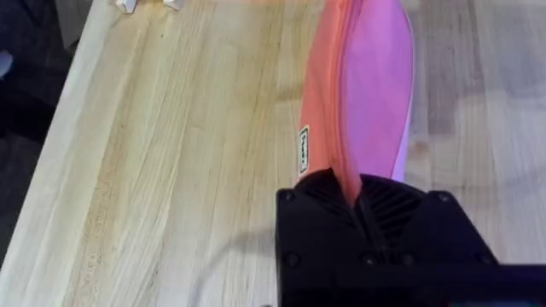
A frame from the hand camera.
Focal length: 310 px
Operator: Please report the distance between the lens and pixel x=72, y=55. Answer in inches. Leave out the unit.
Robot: 63.8
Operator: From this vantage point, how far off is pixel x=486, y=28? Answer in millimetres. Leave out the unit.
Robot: 280
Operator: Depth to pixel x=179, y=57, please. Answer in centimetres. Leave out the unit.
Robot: 35.3
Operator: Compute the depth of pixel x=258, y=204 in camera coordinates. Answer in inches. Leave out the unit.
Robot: 10.9
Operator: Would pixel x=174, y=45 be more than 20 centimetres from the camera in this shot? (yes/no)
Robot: yes
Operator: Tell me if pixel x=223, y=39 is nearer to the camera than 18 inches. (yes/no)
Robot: yes
